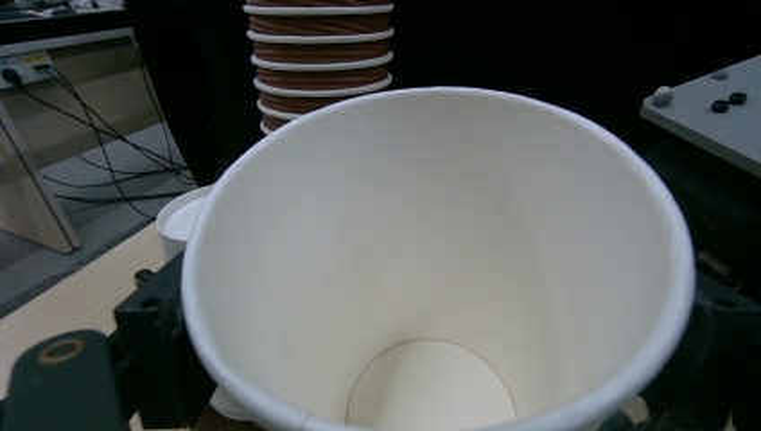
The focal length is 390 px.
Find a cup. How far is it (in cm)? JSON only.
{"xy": [440, 270], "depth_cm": 14.3}
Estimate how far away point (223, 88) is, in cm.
125.9
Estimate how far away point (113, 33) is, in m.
1.352
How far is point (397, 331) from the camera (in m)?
0.158
